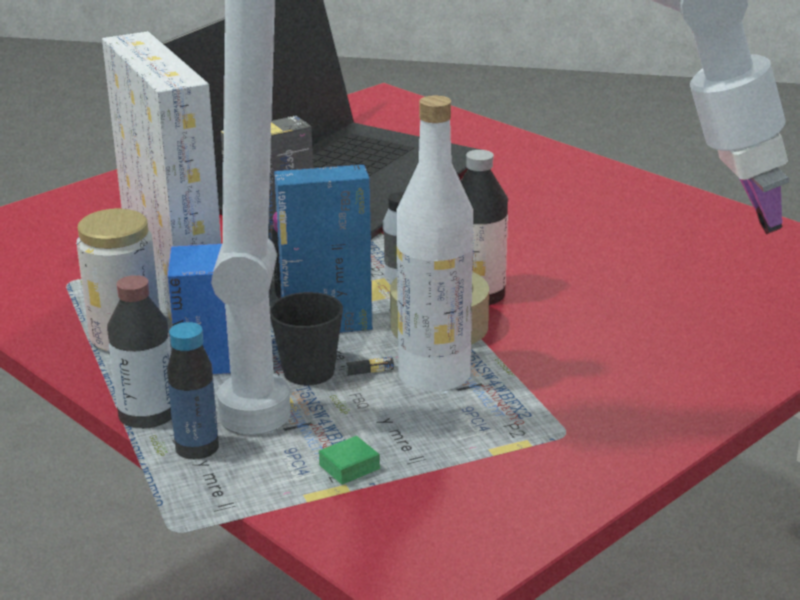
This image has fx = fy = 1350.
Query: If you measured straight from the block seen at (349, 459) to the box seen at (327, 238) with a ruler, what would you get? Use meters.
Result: 0.29 m
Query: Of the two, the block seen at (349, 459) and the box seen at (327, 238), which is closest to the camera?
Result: the block
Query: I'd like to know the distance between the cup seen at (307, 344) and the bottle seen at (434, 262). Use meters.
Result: 0.16 m
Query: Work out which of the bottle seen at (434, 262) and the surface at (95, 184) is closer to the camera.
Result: the bottle seen at (434, 262)
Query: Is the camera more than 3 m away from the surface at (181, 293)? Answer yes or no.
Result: no
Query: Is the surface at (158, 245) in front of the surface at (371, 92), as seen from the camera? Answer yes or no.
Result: yes
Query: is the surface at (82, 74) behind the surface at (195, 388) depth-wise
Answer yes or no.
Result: yes
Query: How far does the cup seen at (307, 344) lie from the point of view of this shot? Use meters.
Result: 1.37 m
